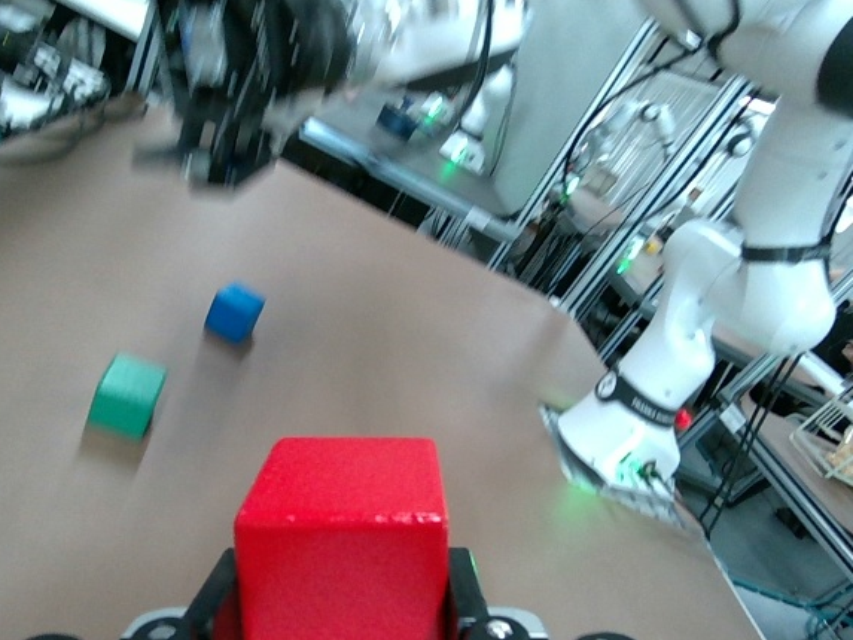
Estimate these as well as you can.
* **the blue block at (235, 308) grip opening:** 5.9 cm.
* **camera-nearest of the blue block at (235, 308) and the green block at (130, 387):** The green block.
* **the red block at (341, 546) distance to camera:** 13.3 cm.
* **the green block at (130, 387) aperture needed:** 5.1 cm.
